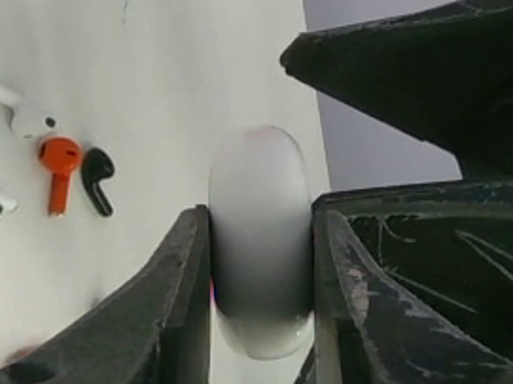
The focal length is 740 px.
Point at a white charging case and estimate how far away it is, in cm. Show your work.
Location: (260, 243)
Edge pixels: (260, 125), (260, 358)
Span in pixels = 358 - 125 = 233 px
Physical span ≈ 4.6 cm
Depth = focal length * physical span / span in pixels = 740 * 4.6 / 233 = 14.6 cm
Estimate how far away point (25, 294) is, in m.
0.28
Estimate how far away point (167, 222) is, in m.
0.40
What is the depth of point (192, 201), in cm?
43.6
